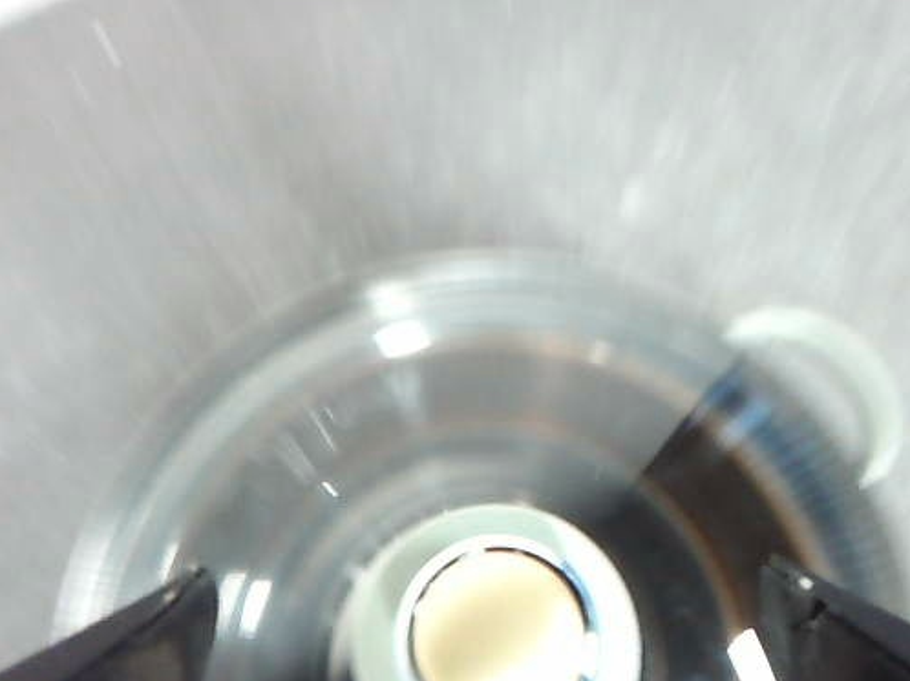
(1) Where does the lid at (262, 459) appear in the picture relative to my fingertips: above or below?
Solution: above
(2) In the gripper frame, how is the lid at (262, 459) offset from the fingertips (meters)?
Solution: left by 0.074 metres, down by 0.032 metres and forward by 0.131 metres
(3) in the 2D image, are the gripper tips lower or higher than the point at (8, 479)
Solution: lower
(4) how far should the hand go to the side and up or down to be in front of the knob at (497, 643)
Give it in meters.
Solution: right by 0.001 metres and down by 0.040 metres
